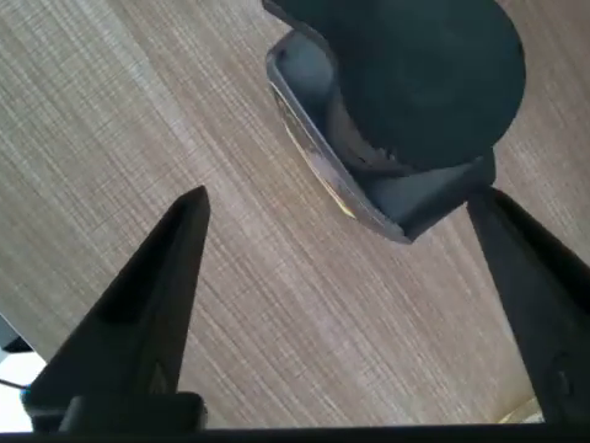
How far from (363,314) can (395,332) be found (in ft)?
0.062

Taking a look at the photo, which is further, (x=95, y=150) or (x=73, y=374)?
(x=95, y=150)

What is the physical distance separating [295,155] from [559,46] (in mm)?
138

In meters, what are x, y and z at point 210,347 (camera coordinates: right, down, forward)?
(-0.040, 0.060, 0.192)

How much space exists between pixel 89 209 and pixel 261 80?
0.319ft

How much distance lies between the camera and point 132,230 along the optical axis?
185 millimetres

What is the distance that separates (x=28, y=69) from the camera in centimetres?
17.5

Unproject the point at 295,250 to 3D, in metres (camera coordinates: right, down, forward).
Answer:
(0.000, 0.013, 0.190)

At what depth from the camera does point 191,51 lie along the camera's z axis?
7.04 inches

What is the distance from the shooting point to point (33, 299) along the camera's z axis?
0.185 meters

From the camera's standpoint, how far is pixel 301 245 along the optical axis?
190mm

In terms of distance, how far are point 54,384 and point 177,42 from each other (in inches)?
6.03

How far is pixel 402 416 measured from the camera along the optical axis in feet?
0.660

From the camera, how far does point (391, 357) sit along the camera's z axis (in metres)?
0.198

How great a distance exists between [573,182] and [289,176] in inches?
5.54

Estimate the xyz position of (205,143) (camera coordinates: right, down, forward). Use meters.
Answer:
(-0.040, -0.036, 0.183)

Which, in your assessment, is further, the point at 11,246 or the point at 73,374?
the point at 11,246

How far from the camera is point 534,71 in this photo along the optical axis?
0.188 metres

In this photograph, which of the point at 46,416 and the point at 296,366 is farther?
the point at 296,366

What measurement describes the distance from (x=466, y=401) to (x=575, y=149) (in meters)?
0.138

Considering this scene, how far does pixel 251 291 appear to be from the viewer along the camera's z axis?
19.1 cm
